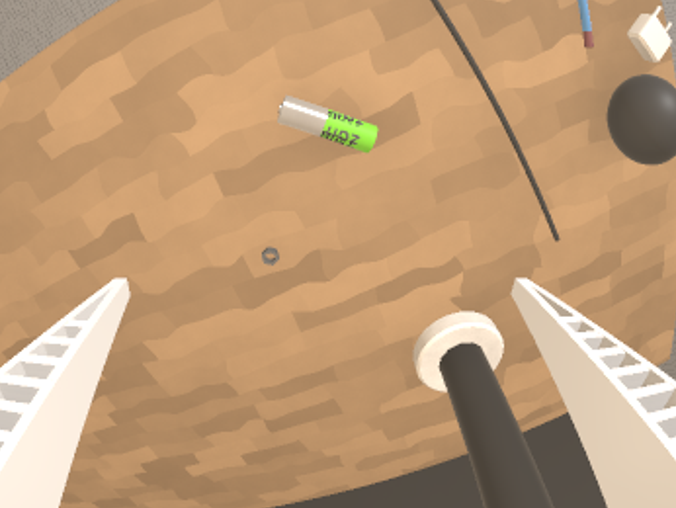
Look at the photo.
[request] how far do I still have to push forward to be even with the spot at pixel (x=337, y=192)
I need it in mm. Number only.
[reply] 237
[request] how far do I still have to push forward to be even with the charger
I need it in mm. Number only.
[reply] 217
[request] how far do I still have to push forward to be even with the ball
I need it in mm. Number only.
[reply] 172
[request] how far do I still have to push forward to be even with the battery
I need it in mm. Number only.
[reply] 217
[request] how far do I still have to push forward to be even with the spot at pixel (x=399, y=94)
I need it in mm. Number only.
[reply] 238
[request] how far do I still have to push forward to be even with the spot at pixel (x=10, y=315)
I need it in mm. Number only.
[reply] 237
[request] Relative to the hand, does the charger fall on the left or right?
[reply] right
